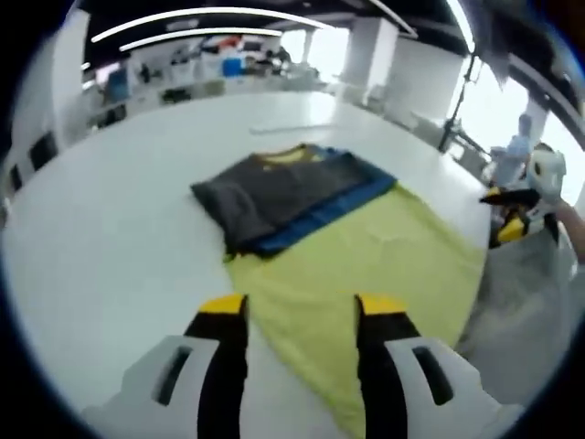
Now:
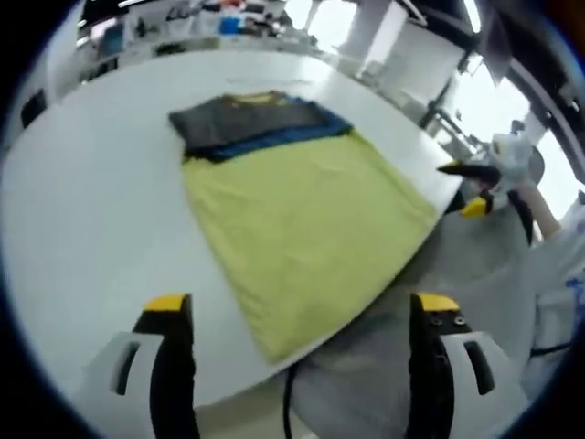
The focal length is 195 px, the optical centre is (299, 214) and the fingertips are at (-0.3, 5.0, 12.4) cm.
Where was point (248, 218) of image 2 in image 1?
[319, 324]
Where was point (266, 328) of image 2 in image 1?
[357, 425]
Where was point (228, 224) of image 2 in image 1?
[301, 337]
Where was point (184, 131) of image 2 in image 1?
[218, 214]
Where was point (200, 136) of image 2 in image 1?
[242, 223]
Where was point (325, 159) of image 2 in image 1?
[381, 227]
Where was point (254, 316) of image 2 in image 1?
[347, 420]
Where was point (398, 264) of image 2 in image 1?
[461, 327]
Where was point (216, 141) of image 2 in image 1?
[262, 228]
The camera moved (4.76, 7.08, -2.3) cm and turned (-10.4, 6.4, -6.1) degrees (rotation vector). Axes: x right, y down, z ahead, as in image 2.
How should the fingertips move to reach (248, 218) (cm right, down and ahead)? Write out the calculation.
Same point in image 1: (319, 324)
Lens distortion: too large to triangulate
Depth ≈ 19.9 cm
Right of the camera ≈ -5.4 cm
Down from the camera ≈ 0.4 cm
Offset = (right, down, depth) − fingertips = (-5.4, 0.4, 19.9) − (-0.3, 5.0, 12.4) = (-5.1, -4.6, 7.5) cm
Between the fingers? no
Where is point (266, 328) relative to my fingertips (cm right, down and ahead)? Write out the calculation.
Same point in image 1: (357, 425)
Lens distortion: too large to triangulate
Depth ≈ 14.2 cm
Right of the camera ≈ -2.8 cm
Down from the camera ≈ 9.6 cm
Offset = (right, down, depth) − fingertips = (-2.8, 9.6, 14.2) − (-0.3, 5.0, 12.4) = (-2.5, 4.6, 1.8) cm
Between the fingers? no
